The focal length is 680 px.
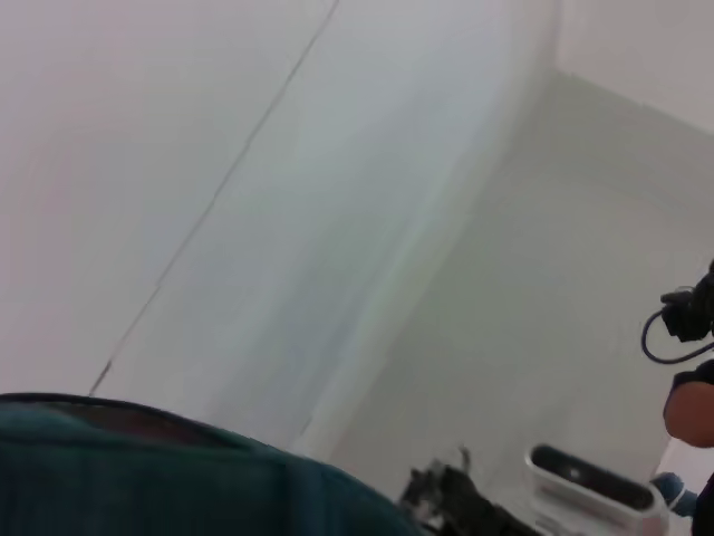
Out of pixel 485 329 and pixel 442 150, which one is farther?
pixel 485 329

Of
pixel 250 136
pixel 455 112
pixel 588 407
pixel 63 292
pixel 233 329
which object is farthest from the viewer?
pixel 588 407

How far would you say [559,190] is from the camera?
1573 millimetres

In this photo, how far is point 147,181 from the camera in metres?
0.560

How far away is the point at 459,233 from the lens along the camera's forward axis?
1557mm

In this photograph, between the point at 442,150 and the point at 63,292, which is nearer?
the point at 63,292

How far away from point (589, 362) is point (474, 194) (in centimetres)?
43.3

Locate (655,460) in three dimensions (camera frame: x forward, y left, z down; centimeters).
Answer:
(137.1, -61.0, 37.8)

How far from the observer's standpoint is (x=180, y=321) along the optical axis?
2.331 ft

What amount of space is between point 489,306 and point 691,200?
0.502 m

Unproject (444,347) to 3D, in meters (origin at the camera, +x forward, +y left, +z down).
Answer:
(1.501, -0.209, 0.169)

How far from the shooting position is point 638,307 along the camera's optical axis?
1.465 m

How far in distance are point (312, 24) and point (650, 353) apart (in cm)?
109.7

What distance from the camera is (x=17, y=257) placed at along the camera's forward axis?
483 mm

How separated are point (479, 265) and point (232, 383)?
0.809 meters

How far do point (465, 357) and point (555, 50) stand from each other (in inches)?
27.61

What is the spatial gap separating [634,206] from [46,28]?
4.555ft

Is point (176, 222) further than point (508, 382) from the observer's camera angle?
No

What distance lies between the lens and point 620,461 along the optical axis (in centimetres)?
137.9

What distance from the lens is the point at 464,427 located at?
1.443m

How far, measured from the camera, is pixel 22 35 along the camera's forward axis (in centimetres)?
40.3

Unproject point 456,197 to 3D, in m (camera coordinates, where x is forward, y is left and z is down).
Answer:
(1.401, -0.220, -0.153)

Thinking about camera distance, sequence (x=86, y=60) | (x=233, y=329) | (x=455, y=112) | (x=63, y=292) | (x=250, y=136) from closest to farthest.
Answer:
(x=86, y=60), (x=63, y=292), (x=250, y=136), (x=233, y=329), (x=455, y=112)
